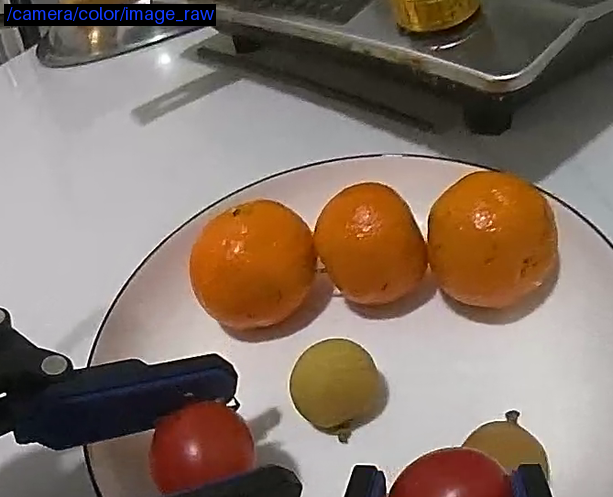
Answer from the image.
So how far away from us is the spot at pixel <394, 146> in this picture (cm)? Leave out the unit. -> 29.0
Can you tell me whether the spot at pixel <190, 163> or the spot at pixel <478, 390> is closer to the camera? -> spot at pixel <478, 390>
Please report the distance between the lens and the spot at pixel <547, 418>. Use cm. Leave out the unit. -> 14.8
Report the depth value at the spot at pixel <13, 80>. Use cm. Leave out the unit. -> 56.5
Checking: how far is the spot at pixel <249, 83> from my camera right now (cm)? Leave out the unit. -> 38.5
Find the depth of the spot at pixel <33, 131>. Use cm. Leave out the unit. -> 42.2
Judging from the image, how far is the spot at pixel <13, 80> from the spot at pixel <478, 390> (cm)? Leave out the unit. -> 61.3
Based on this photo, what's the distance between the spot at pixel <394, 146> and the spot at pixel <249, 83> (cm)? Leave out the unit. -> 14.3
